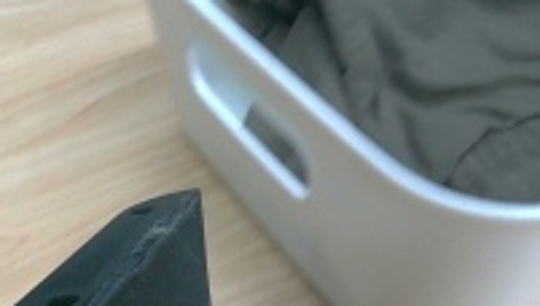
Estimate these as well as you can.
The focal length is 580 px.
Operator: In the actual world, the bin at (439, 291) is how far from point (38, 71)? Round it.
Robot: 25cm
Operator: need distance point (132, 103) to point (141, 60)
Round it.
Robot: 4cm
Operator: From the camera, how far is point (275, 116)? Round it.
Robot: 16cm
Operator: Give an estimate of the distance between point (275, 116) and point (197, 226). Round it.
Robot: 7cm
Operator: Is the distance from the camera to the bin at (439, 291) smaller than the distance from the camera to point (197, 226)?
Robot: no
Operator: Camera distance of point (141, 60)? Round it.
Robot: 32cm
